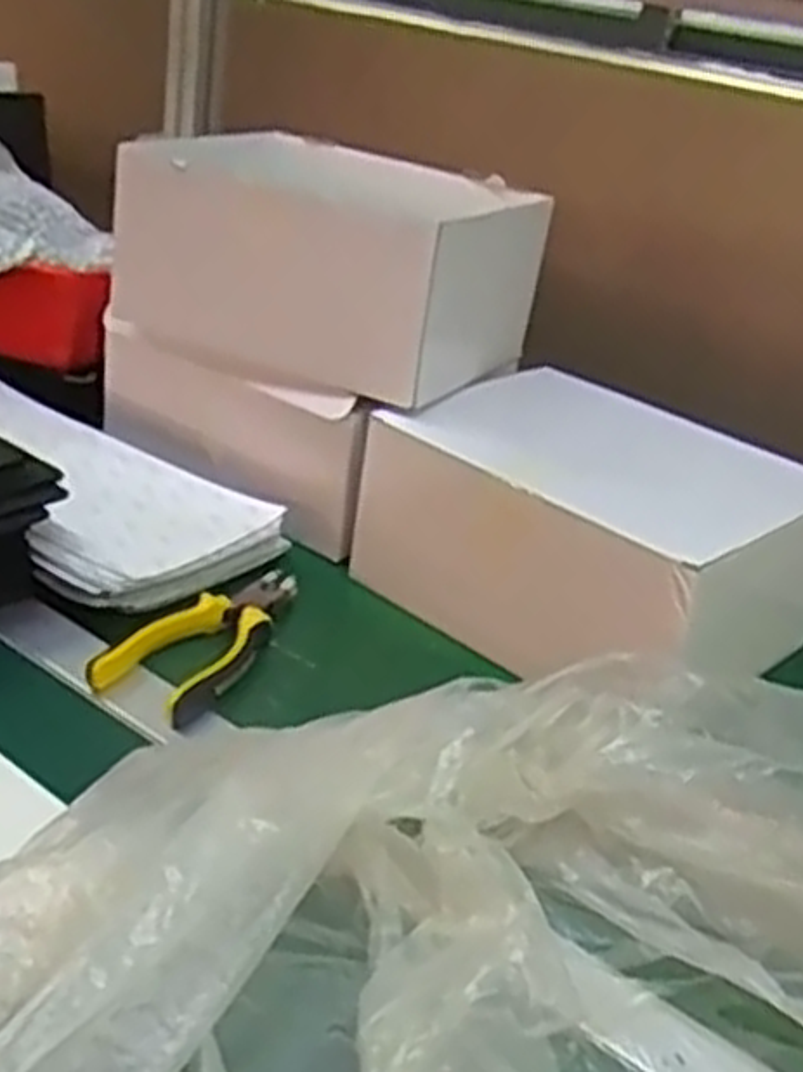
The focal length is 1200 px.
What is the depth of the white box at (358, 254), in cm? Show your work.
Opposite edges: (114, 219), (530, 317)
Real span across the view ≈ 30.1 cm
Apparent span = sqrt((530 - 114)^2 + (317 - 219)^2) = 427 px
Depth = focal length * real span / apparent span = 1200 * 30.1 / 427 = 84.6 cm
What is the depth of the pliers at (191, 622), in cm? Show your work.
Opposite edges: (95, 694), (287, 571)
Real span across the view ≈ 13.4 cm
Apparent span = sqrt((287 - 95)^2 + (694 - 571)^2) = 228 px
Depth = focal length * real span / apparent span = 1200 * 13.4 / 228 = 70.5 cm
